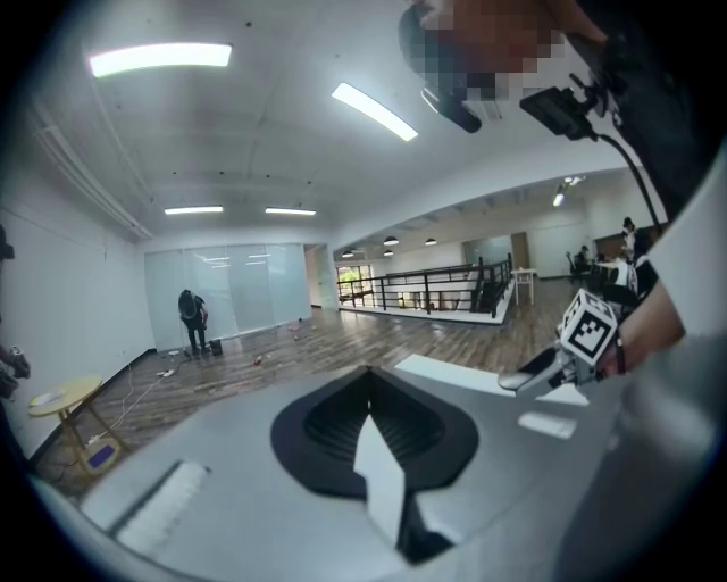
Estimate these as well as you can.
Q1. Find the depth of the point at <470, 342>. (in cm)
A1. ~192.5 centimetres.

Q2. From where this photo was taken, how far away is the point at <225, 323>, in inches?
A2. ~125.6 inches.

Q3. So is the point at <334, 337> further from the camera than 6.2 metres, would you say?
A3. No.

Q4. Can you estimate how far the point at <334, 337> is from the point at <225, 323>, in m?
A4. ~2.584 metres.

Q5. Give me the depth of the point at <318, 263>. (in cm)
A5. ~521.1 centimetres.

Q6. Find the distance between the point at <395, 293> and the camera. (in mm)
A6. ~4270 millimetres.

